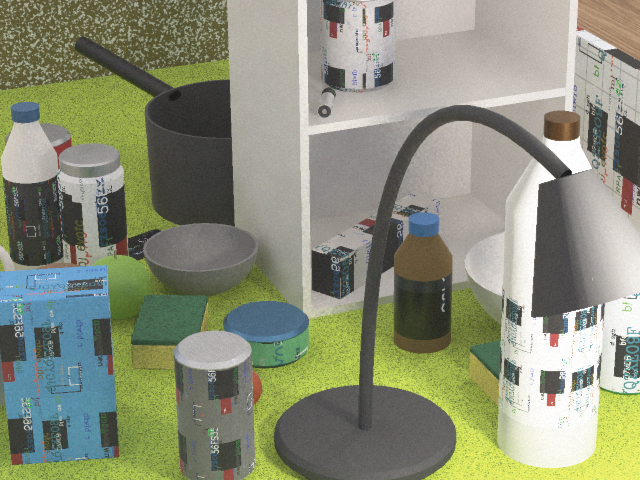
From the bottle located at (x=422, y=288) to the battery located at (x=326, y=102) it is 0.21 m.
From the viewpoint of this photo, the can located at (x=215, y=406) is 1.47 m away.
Comparing how far the spot at (x=628, y=427) and the spot at (x=552, y=265) are from the camera, the nearer is the spot at (x=552, y=265).
The spot at (x=578, y=252) has a depth from the camera of 1.22 m.
